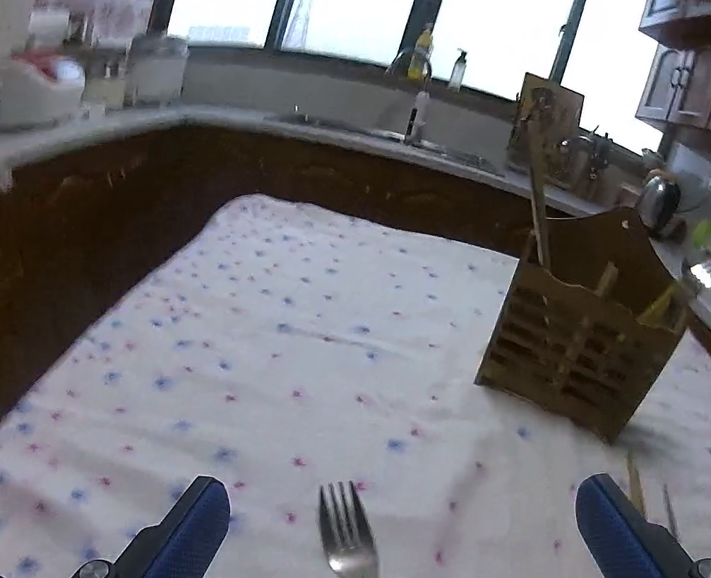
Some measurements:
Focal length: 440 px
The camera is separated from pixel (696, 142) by 1.328 m.
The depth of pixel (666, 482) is 0.292 m.
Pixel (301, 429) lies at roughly 0.304 m from the camera.
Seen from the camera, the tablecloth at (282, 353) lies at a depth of 0.386 m.
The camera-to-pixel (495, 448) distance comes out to 0.324 m.
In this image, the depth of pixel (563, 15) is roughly 1.448 m.
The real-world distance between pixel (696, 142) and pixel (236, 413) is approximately 1.945 m.
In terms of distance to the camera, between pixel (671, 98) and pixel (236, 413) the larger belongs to pixel (671, 98).
